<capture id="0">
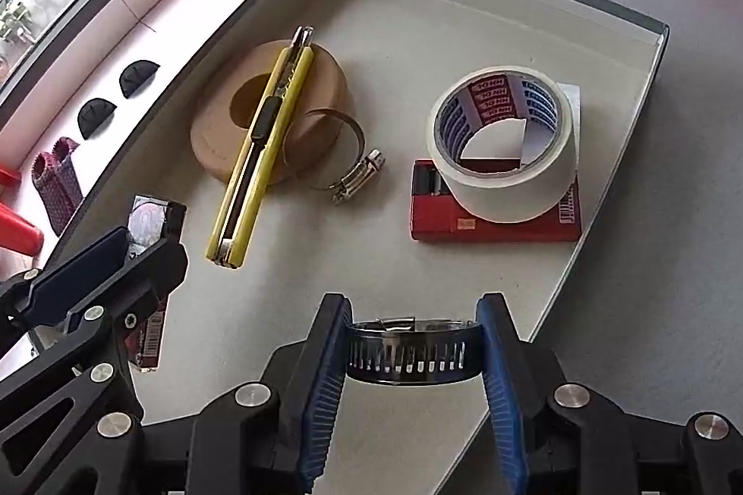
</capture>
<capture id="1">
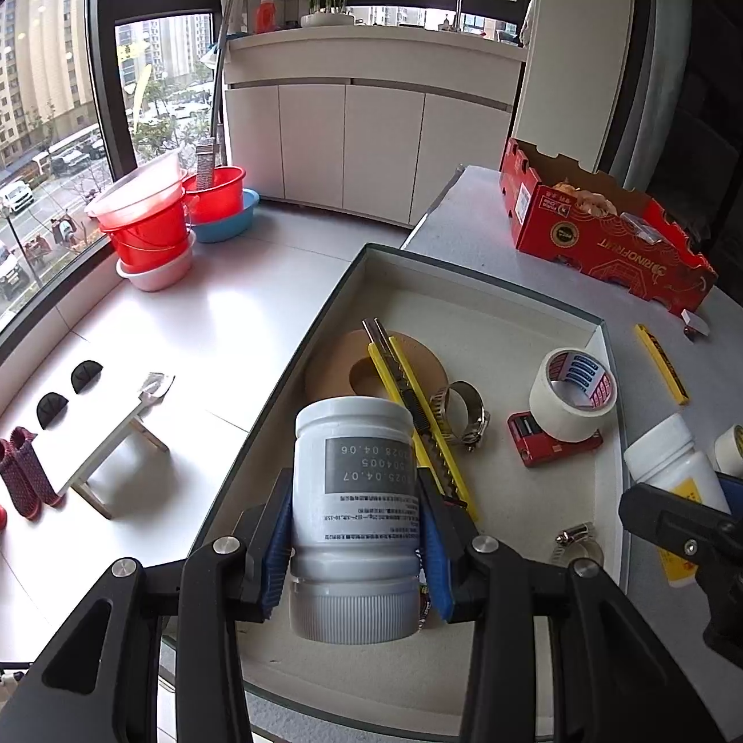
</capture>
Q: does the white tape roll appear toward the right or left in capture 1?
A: Right
